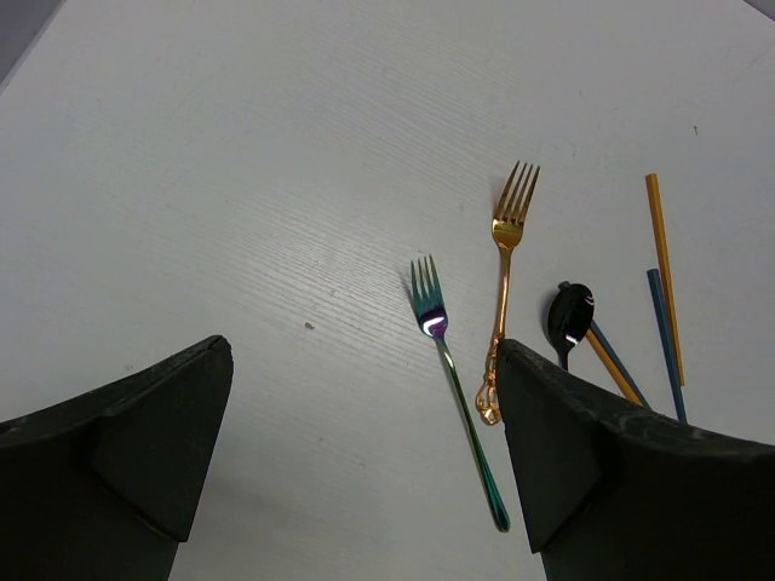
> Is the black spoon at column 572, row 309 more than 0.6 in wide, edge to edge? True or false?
True
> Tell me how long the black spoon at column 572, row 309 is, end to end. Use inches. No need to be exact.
2
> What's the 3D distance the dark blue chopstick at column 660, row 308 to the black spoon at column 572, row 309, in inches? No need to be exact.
4
